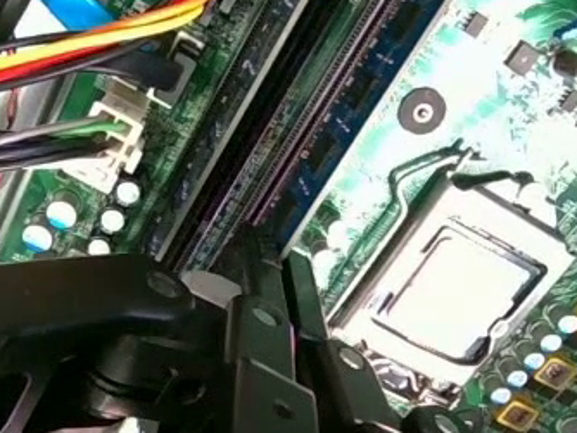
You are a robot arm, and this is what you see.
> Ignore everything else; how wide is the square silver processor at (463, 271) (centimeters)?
5
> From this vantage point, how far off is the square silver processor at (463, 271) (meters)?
0.19
